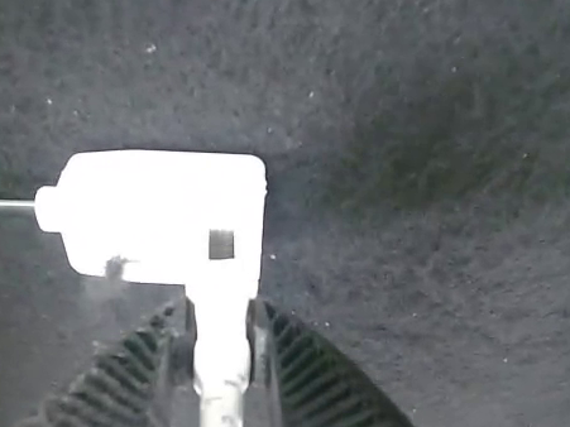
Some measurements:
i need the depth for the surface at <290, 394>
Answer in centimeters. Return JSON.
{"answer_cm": 10.1}
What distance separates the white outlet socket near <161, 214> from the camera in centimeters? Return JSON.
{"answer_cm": 13.0}
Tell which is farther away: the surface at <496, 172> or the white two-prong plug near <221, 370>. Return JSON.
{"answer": "surface at <496, 172>"}
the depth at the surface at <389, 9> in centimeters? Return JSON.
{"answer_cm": 11.7}
